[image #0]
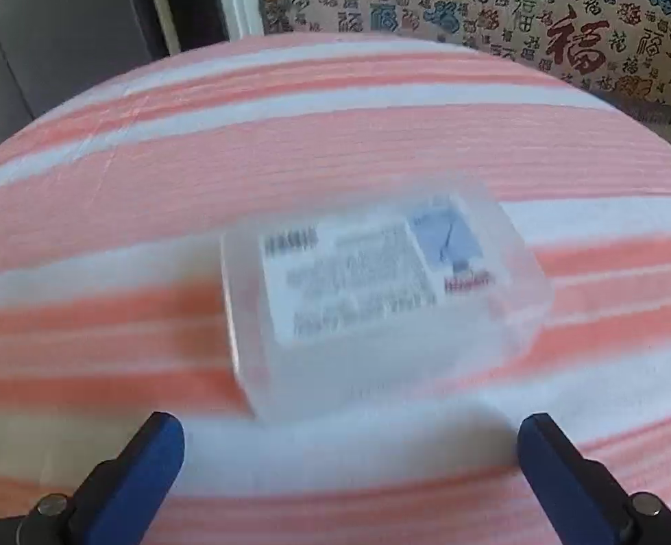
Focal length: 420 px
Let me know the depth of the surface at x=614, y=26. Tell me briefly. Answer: Estimated at 51.0 cm.
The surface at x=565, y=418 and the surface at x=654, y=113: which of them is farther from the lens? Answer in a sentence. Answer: The surface at x=654, y=113 is the farther one.
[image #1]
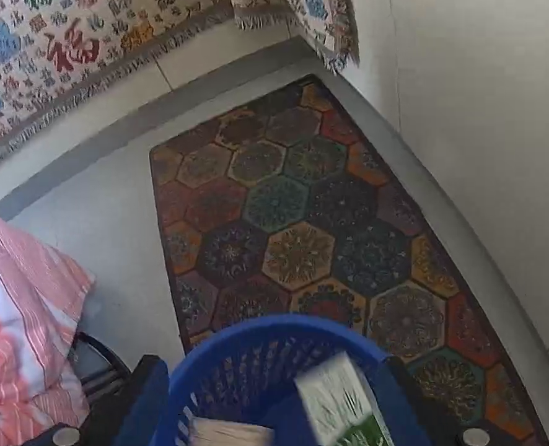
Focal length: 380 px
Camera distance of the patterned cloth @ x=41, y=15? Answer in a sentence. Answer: Its depth is about 60.1 cm.
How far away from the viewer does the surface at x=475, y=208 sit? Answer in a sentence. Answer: I'd estimate 46.1 cm.
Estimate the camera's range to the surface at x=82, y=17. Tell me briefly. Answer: About 64.7 cm.
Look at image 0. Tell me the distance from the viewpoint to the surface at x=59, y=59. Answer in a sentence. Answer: It's about 65.7 cm away.
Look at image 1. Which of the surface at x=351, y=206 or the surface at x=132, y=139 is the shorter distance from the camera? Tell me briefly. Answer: The surface at x=351, y=206, by the look of it.
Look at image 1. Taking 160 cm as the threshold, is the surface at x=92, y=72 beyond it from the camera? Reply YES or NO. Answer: NO
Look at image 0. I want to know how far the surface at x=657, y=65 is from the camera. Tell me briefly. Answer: 53.6 cm.
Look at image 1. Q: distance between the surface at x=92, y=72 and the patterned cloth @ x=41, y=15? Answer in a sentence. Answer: I get 19.2 cm.
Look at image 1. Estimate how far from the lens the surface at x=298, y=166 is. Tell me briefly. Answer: About 77.5 cm.
